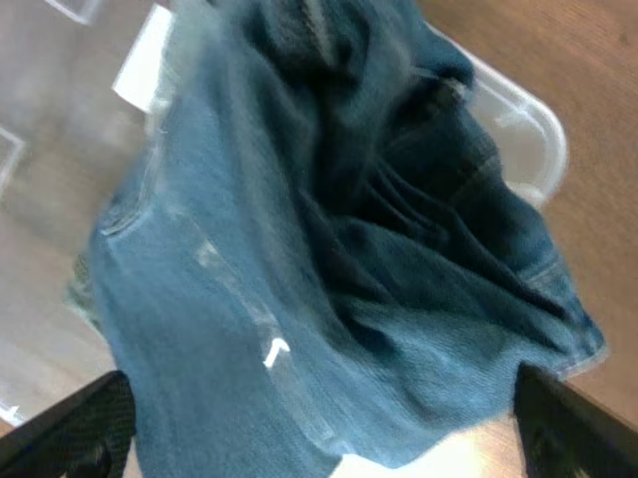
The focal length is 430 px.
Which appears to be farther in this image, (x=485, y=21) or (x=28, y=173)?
(x=28, y=173)

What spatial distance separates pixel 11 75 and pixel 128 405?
0.34 metres

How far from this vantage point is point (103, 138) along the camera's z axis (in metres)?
0.33

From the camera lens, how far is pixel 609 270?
333mm

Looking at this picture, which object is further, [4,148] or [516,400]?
[4,148]

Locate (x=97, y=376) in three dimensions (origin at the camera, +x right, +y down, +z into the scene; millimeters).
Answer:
(-189, 118, 361)

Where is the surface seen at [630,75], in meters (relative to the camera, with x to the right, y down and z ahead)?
(0.221, -0.117, 0.311)

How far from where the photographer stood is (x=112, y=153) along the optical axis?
0.33m

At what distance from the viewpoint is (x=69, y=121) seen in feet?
1.07

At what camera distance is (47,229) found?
341 millimetres

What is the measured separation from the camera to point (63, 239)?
0.34m

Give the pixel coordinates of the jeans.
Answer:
(322,252)

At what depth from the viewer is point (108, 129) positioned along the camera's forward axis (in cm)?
32.6

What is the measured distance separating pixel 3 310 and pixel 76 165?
0.14m

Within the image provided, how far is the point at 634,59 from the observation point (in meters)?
0.31

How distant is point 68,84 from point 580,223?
0.40 meters

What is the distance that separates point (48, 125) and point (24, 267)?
0.390 feet

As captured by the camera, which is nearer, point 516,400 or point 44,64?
point 516,400
